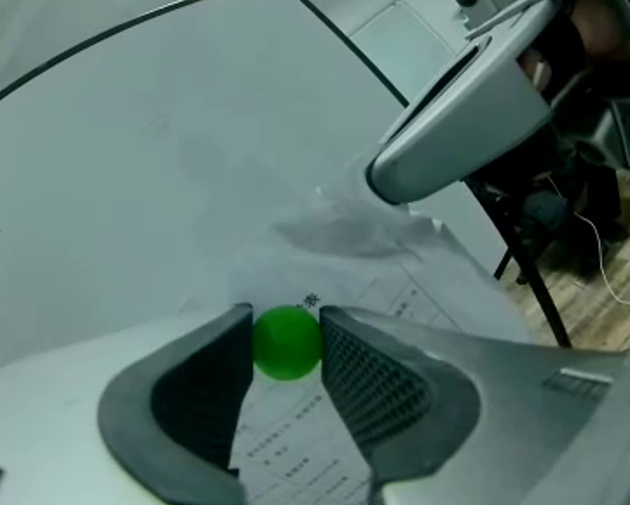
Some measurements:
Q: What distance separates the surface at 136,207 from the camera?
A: Depth: 12.9 inches.
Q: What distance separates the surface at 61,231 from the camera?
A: Depth: 11.4 inches.
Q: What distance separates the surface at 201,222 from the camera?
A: Depth: 14.0 inches.
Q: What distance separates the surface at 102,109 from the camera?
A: Depth: 12.0 inches.
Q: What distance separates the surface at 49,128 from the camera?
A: Depth: 10.8 inches.
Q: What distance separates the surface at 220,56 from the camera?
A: Depth: 14.6 inches.
